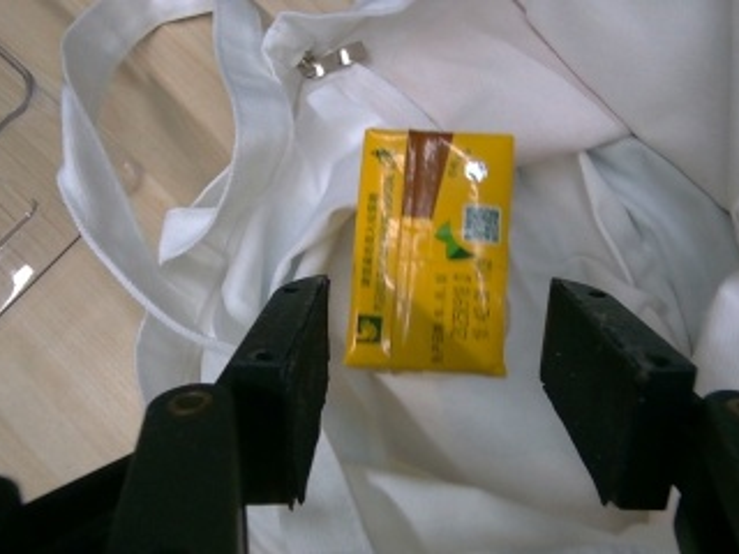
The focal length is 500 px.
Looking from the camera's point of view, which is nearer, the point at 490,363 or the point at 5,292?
the point at 490,363

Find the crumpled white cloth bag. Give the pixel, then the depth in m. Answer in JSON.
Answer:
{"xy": [638, 139], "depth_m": 0.210}

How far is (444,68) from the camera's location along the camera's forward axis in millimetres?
224

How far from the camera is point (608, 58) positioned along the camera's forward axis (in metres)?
0.197

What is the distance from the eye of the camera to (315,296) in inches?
4.06

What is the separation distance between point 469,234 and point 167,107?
0.195 m

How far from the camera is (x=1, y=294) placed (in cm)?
24.1

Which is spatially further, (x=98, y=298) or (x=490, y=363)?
(x=98, y=298)

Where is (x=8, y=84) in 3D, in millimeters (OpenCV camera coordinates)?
(-184, -98, 261)

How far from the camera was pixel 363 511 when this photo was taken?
0.683 feet

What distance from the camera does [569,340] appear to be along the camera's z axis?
0.305 ft

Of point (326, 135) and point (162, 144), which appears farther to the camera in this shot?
point (162, 144)

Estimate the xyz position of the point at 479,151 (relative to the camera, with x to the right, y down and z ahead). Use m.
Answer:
(0.029, -0.033, 0.130)

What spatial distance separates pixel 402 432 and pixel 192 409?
16.2 centimetres

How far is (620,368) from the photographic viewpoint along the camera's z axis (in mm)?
74

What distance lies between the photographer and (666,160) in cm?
20.3

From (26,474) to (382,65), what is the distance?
24.4cm

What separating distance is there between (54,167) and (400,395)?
202mm
